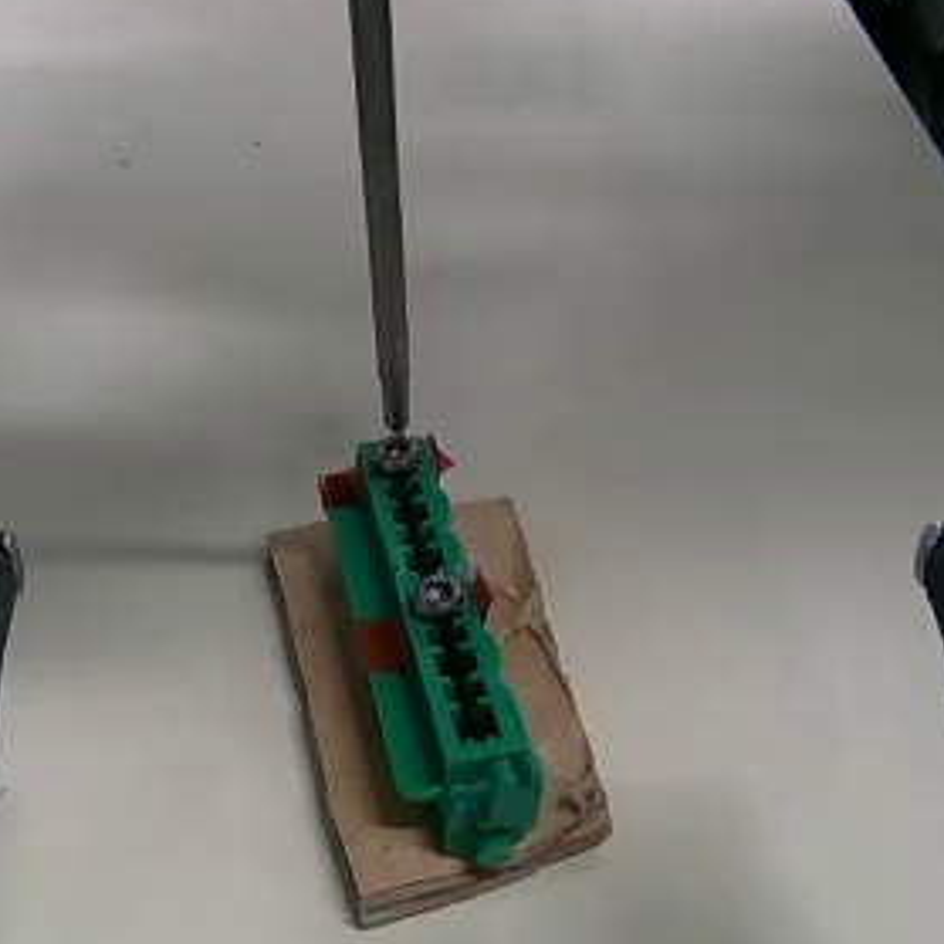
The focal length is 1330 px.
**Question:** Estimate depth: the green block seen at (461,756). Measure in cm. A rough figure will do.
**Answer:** 12 cm

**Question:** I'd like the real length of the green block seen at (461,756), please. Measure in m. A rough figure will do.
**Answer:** 0.05 m

